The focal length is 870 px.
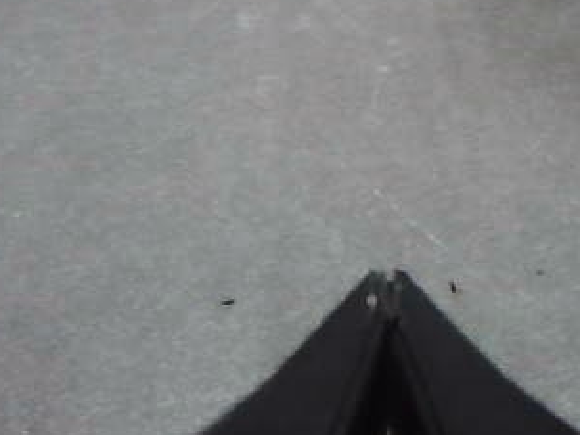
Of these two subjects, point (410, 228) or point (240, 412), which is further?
point (410, 228)

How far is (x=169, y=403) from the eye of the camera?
26.6cm

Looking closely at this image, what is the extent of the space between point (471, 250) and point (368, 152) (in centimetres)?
6.7

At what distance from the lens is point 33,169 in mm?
363

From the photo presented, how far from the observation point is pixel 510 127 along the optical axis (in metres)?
0.34

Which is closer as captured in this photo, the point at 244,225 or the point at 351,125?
the point at 244,225

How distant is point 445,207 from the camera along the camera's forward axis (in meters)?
0.31

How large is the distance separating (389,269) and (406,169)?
0.05m

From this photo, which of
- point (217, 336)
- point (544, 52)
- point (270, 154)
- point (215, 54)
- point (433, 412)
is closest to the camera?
point (433, 412)

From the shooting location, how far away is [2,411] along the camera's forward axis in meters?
0.27

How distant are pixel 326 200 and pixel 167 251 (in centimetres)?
5.9

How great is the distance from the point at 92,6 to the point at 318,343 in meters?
0.40

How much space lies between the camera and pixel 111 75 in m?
0.41

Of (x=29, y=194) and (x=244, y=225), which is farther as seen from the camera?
(x=29, y=194)

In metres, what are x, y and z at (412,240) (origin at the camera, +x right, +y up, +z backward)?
(0.042, -0.008, -0.301)

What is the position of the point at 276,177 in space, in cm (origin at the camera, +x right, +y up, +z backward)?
(-0.5, 1.6, -33.7)

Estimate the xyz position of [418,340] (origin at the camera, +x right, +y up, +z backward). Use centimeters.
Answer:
(1.6, -1.5, -10.6)

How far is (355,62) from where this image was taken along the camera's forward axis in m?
0.39

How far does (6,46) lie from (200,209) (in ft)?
0.58

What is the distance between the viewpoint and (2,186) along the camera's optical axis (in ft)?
1.17

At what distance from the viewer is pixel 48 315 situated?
11.84 inches

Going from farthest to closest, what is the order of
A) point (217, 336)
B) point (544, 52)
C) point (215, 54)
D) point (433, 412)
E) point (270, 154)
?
point (215, 54) > point (544, 52) > point (270, 154) > point (217, 336) > point (433, 412)

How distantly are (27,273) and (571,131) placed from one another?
0.682ft
